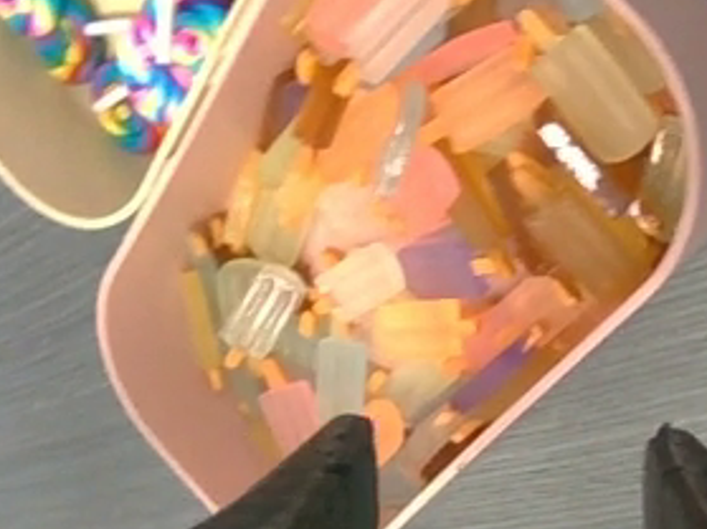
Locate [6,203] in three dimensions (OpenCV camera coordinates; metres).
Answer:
(-0.114, -0.020, 0.393)

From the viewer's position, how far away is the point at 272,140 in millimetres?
283

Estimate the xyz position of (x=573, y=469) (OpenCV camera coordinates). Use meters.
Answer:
(0.059, 0.054, 0.284)

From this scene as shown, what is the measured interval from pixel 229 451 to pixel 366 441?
187 millimetres

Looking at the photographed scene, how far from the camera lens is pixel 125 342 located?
0.316 m

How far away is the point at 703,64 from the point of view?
0.633ft

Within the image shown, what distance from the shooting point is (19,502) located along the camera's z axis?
18.19 inches

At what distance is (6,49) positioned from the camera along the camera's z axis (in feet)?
1.089

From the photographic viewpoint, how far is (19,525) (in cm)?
46.9

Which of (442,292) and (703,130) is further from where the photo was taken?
(442,292)

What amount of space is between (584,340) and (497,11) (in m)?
0.069

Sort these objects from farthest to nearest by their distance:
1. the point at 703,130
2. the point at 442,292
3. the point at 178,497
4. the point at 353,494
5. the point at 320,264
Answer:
1. the point at 178,497
2. the point at 320,264
3. the point at 442,292
4. the point at 703,130
5. the point at 353,494

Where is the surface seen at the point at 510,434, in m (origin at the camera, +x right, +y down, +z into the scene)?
(0.043, 0.046, 0.293)

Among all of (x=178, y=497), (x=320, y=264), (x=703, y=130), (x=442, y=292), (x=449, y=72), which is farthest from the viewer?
(x=178, y=497)

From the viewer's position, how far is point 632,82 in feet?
0.671

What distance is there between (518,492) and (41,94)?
0.575 ft

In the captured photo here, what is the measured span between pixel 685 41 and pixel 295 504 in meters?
0.122

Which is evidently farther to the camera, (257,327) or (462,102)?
(257,327)

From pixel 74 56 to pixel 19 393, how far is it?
0.156 meters

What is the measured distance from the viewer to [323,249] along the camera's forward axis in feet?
0.945

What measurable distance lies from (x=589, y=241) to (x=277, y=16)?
0.277 feet

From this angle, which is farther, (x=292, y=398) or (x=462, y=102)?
(x=292, y=398)

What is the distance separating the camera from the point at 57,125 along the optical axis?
0.326 m
